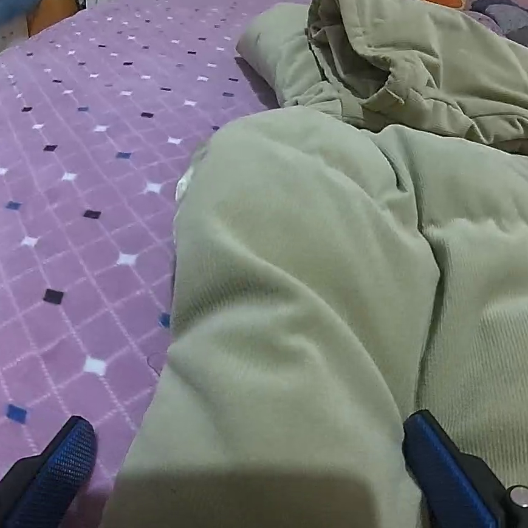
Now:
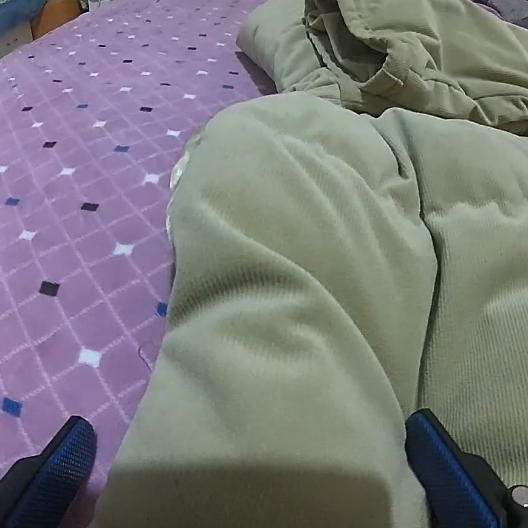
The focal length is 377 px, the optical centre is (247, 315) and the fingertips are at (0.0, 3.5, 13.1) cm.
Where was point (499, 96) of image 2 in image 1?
[496, 116]
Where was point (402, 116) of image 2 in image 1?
[402, 133]
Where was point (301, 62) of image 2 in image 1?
[303, 73]
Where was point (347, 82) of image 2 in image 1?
[348, 98]
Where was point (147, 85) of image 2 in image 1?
[148, 89]
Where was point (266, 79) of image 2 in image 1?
[265, 87]
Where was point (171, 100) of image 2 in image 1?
[172, 106]
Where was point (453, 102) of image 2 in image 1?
[451, 121]
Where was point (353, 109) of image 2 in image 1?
[355, 125]
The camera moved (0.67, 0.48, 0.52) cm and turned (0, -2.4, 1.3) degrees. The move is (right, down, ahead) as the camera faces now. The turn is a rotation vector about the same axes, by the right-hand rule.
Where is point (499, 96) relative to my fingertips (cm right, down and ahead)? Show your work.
In image 1: (496, 116)
Lens distortion: too large to triangulate
Estimated depth ≈ 16.5 cm
Right of the camera ≈ 15.8 cm
Down from the camera ≈ -13.7 cm
Offset = (right, down, depth) − fingertips = (15.8, -13.7, 16.5) − (0.0, 3.5, 13.1) = (15.8, -17.2, 3.4) cm
Is that point where the fingertips would close? no
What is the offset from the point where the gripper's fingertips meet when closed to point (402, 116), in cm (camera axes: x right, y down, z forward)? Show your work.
In image 1: (402, 133)
Lens distortion: too large to triangulate
Estimated depth ≈ 14.6 cm
Right of the camera ≈ 7.2 cm
Down from the camera ≈ -9.2 cm
Offset = (right, down, depth) − fingertips = (7.2, -9.2, 14.6) − (0.0, 3.5, 13.1) = (7.2, -12.7, 1.5) cm
Is that point where the fingertips would close? no
